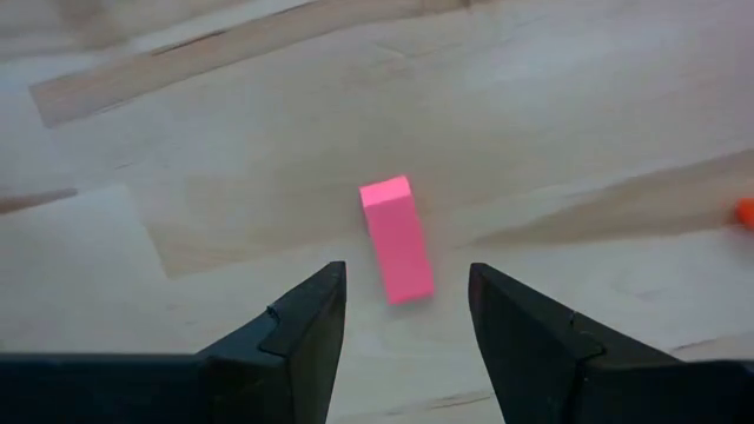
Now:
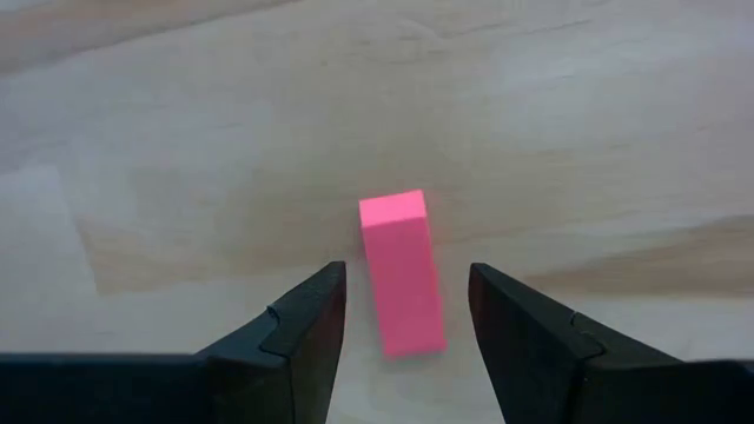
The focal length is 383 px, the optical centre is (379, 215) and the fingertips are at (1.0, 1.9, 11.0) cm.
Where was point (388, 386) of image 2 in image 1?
[395, 330]
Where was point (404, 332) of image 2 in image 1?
[402, 283]
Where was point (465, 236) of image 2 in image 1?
[444, 206]
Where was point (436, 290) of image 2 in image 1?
[424, 248]
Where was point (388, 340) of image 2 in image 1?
[391, 292]
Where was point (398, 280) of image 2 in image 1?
[394, 244]
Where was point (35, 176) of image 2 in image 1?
[108, 193]
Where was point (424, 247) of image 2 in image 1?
[414, 218]
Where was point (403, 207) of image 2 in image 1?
[393, 189]
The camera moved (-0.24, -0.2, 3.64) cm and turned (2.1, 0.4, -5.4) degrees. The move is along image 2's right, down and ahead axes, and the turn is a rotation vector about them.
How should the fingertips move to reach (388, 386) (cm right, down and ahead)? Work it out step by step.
Match in image 1: (395, 330)
Lens distortion: small
With the camera's turn undone = (395, 330) rotated by (-2.1, -0.4, 5.4) degrees = (381, 346)
Parallax in y = 346 - 386 = -40 px
Pixels from centre = 346 - 215 = 131 px
Depth = (focal length * move down - pixels from centre * move ahead) / parallax = (383 * (-0.2) - 131 * 3.64) / (-40) = (-76.6 - 476.84) / (-40) = -553.44 / (-40) = 13.8 cm
Right of the camera = (x - centre x) * depth / focal length = (388 - 379) * 13.8 / 383 = 0.3 cm
Down from the camera = (y - centre y) * depth / focal length = (386 - 215) * 13.8 / 383 = 6.2 cm
From the fingertips = (right, down, depth) - fingertips = (0.3, 6.2, 13.8) - (1.0, 1.9, 11.0) = (-0.7, 4.3, 2.8) cm
Would the fingertips close on that exact spot? no
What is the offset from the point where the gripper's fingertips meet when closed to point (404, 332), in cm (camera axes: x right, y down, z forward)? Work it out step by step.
Match in image 1: (402, 283)
Lens distortion: small
With the camera's turn undone = (402, 283) rotated by (-2.1, -0.4, 5.4) degrees = (392, 299)
Parallax in y = 299 - 332 = -33 px
Pixels from centre = 299 - 215 = 84 px
Depth = (focal length * move down - pixels from centre * move ahead) / parallax = (383 * (-0.2) - 84 * 3.64) / (-33) = (-76.6 - 305.76) / (-33) = -382.36 / (-33) = 11.6 cm
Right of the camera = (x - centre x) * depth / focal length = (404 - 379) * 11.6 / 383 = 0.8 cm
Down from the camera = (y - centre y) * depth / focal length = (332 - 215) * 11.6 / 383 = 3.5 cm
From the fingertips = (right, down, depth) - fingertips = (0.8, 3.5, 11.6) - (1.0, 1.9, 11.0) = (-0.2, 1.6, 0.6) cm
Would the fingertips close on that exact spot? maybe
